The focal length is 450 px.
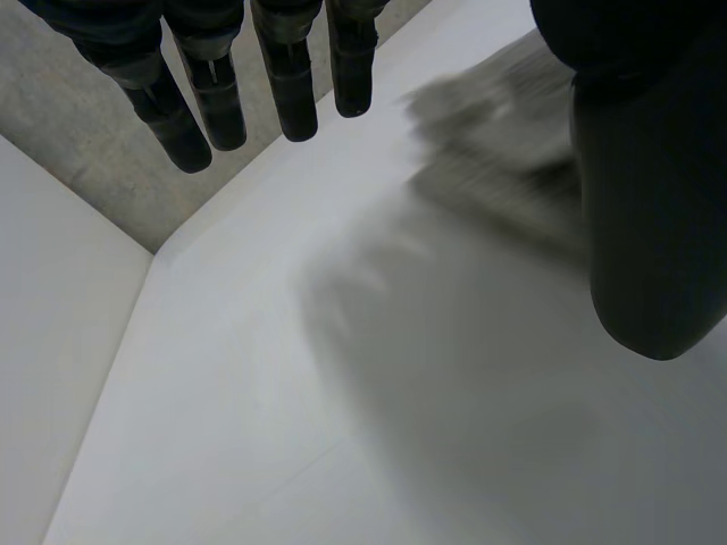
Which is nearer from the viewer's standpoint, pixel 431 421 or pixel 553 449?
pixel 553 449

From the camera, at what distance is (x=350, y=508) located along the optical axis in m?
0.13

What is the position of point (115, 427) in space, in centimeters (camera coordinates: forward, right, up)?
(30.6, -17.3, -10.5)

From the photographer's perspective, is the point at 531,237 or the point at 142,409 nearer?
the point at 531,237

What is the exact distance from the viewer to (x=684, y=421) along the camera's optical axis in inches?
3.66

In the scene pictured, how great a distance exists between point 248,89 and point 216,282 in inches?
13.44

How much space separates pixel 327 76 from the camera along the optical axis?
0.60 meters

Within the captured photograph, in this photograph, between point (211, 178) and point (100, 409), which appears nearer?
point (100, 409)

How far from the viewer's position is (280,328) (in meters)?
0.23

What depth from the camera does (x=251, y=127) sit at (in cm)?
60.7

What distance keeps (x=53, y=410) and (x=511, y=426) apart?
357 millimetres

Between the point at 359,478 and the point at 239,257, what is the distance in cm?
25.4

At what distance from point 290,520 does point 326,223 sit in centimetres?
18.1

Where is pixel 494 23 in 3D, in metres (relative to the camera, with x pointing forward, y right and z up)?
(0.376, 0.110, 0.215)

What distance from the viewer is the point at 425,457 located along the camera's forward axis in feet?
0.42

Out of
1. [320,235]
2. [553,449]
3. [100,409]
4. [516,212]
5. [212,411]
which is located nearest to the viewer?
[553,449]

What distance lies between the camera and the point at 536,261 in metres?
0.15

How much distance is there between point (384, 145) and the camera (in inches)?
12.42

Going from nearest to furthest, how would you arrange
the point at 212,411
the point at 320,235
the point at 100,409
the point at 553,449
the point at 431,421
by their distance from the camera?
1. the point at 553,449
2. the point at 431,421
3. the point at 212,411
4. the point at 320,235
5. the point at 100,409

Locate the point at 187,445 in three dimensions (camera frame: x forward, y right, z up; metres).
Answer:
(0.220, -0.088, -0.084)

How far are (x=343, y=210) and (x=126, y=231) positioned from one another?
1.553 ft

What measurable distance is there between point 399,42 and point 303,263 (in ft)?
1.30

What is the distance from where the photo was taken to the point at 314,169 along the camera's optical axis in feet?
1.27
